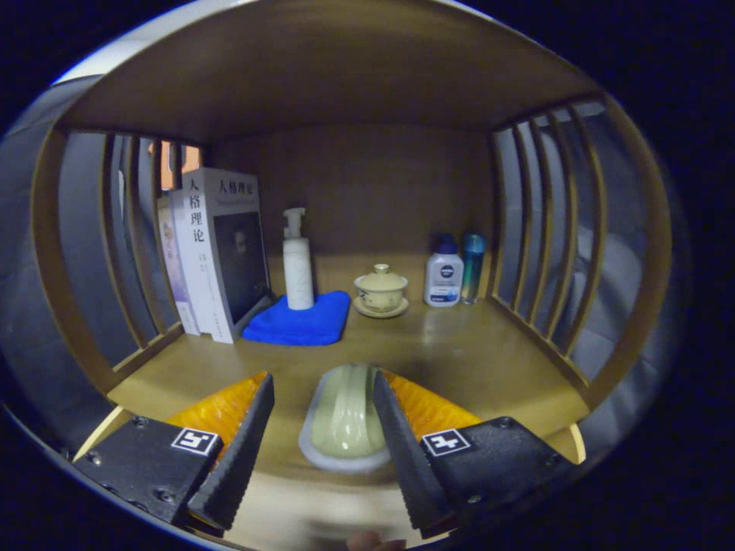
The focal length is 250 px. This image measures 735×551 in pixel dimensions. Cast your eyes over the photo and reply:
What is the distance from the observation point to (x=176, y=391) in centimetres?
17.3

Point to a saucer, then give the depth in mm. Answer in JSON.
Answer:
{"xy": [371, 314], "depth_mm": 371}

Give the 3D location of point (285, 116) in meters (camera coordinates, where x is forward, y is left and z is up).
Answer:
(0.277, 0.108, 0.274)

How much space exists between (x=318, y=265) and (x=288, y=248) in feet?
0.250

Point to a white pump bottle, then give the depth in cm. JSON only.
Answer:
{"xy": [298, 264], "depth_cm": 37.7}

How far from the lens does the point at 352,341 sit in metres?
0.312

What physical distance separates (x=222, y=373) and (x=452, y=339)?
0.293 m

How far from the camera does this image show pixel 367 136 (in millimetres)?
356

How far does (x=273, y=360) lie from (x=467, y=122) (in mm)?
485

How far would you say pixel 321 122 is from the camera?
319 mm

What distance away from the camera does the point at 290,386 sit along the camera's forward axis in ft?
0.711

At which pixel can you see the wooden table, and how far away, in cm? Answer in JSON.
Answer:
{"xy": [445, 360], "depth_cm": 26.6}

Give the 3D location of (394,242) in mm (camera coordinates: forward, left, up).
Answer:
(420, -48, 65)

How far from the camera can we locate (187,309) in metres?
0.281

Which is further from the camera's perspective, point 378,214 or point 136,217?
point 378,214

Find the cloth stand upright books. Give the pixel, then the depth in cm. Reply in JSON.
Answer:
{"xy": [215, 252], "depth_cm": 25.9}

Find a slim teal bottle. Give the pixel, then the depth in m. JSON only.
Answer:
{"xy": [472, 266], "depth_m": 0.413}

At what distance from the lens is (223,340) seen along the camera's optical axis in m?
0.287

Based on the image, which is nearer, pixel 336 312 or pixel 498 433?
pixel 498 433

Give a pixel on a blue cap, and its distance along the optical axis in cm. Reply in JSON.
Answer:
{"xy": [445, 245], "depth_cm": 39.2}

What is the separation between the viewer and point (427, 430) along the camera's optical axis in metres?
0.079

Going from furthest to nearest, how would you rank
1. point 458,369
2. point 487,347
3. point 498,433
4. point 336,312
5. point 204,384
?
point 336,312
point 487,347
point 458,369
point 204,384
point 498,433

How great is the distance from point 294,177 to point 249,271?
7.75 inches
